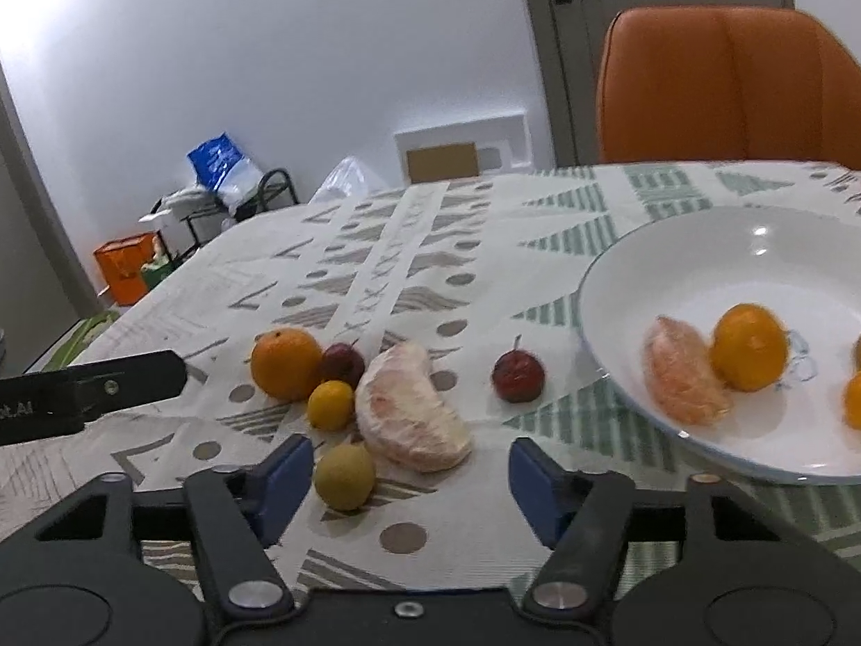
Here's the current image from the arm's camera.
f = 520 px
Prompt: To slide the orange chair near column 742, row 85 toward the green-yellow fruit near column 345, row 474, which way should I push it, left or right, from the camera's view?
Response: left

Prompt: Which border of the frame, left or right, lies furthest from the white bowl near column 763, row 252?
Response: left

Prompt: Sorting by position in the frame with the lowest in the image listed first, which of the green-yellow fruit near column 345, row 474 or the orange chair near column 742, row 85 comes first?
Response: the green-yellow fruit

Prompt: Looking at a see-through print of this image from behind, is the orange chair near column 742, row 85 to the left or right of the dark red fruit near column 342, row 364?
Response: left

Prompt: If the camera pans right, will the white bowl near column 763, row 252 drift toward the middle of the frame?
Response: yes

